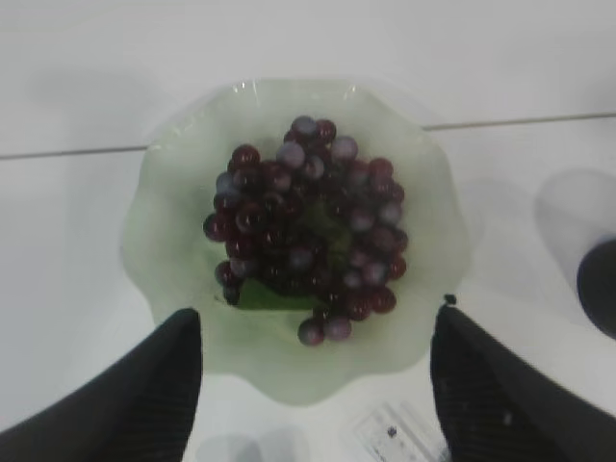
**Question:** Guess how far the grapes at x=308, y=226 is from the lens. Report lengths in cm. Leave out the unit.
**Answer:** 31.6

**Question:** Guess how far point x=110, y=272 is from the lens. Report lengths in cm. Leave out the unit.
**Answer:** 33.9

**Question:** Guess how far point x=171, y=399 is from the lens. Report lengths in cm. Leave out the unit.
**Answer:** 9.7

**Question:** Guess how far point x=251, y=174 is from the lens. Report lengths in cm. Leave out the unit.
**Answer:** 30.1

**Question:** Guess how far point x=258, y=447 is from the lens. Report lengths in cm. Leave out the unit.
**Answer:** 31.1

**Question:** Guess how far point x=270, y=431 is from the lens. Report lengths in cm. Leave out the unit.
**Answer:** 31.4

